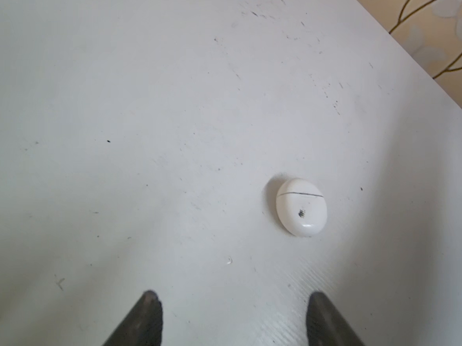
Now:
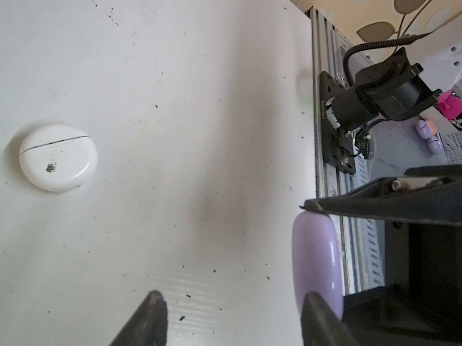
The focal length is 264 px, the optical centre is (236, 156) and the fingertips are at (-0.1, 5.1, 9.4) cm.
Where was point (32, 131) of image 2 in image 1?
[290, 180]
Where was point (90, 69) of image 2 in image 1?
[319, 143]
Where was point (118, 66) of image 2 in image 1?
[337, 147]
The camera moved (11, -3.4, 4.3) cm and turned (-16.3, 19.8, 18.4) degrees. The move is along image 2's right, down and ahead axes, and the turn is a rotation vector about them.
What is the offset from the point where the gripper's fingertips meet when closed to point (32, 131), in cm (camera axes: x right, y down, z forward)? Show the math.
Match in image 1: (290, 180)
Lens distortion: small
Without the rotation = (290, 180) rotated by (16.3, -19.8, -18.4) degrees = (191, 101)
Parallax in x = 191 - 32 = 159 px
Pixels from centre = 191 - 236 = -45 px
Depth = (focal length * move right - pixels from centre * move ahead) / parallax = (264 * 11 - (-45) * 4.3) / 159 = (2904 - (-193.5)) / 159 = 3097.5 / 159 = 19.5 cm
Right of the camera = (x - centre x) * depth / focal length = (32 - 236) * 19.5 / 264 = -15.1 cm
Down from the camera = (y - centre y) * depth / focal length = (131 - 156) * 19.5 / 264 = -1.8 cm
From the fingertips = (right, down, depth) - fingertips = (-15.1, -1.8, 19.5) - (-0.1, 5.1, 9.4) = (-15.0, -6.9, 10.1) cm
Between the fingers? no
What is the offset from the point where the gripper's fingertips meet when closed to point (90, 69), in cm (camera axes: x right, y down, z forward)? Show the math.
Match in image 1: (319, 143)
Lens distortion: small
Without the rotation = (319, 143) rotated by (16.3, -19.8, -18.4) degrees = (208, 55)
Parallax in x = 208 - 90 = 118 px
Pixels from centre = 208 - 236 = -28 px
Depth = (focal length * move right - pixels from centre * move ahead) / parallax = (264 * 11 - (-28) * 4.3) / 118 = (2904 - (-120.4)) / 118 = 3024.4 / 118 = 25.6 cm
Right of the camera ≈ -14.2 cm
Down from the camera ≈ -7.9 cm
From the fingertips = (right, down, depth) - fingertips = (-14.2, -7.9, 25.6) - (-0.1, 5.1, 9.4) = (-14.1, -13.0, 16.2) cm
Between the fingers? no
